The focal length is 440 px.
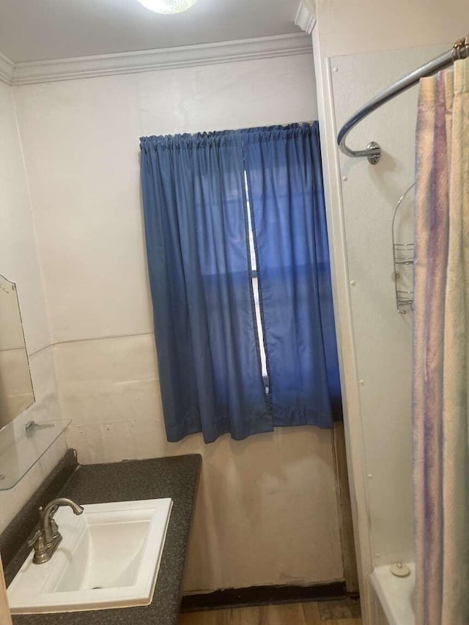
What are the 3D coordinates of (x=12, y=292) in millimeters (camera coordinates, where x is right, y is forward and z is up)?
(-778, 1547, 69)

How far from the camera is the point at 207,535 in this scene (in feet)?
6.57

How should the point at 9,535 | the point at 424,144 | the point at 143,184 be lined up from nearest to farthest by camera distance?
the point at 424,144, the point at 9,535, the point at 143,184

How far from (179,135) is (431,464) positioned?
58.4 inches

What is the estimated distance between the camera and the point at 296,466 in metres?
1.97

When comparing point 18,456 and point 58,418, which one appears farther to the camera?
point 58,418

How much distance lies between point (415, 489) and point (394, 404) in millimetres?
664

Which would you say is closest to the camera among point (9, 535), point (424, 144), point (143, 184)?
point (424, 144)

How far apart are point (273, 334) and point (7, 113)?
1376 mm

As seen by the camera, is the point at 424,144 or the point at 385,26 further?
the point at 385,26

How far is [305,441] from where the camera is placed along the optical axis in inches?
77.2

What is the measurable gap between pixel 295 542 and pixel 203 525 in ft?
1.41

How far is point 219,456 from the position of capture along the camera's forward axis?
1966 millimetres

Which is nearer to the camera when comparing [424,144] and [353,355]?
[424,144]

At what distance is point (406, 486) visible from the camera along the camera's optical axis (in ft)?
5.23

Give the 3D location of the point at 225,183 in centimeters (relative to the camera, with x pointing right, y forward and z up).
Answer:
(-4, 179, 52)

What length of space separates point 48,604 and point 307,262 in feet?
4.62

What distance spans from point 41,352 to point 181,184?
2.92 feet

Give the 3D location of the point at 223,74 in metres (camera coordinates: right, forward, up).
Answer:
(-0.05, 1.79, 0.97)

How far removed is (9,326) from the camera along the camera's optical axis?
1.50 metres

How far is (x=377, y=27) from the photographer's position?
148 centimetres

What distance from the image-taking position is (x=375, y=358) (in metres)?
1.57

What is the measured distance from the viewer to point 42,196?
184 cm
